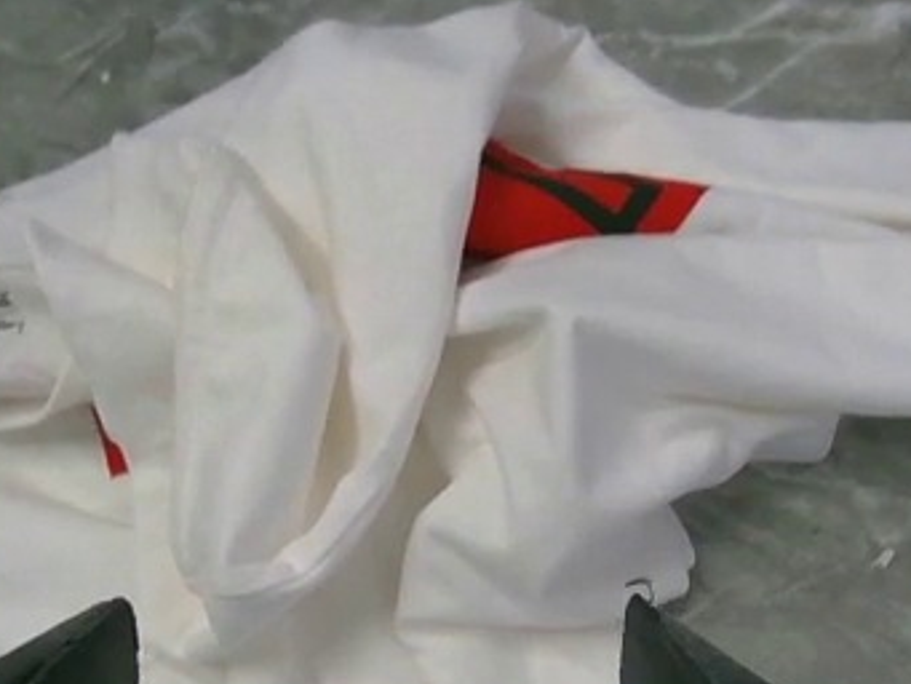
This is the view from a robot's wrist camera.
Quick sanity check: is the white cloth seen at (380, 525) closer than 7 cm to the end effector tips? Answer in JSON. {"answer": false}
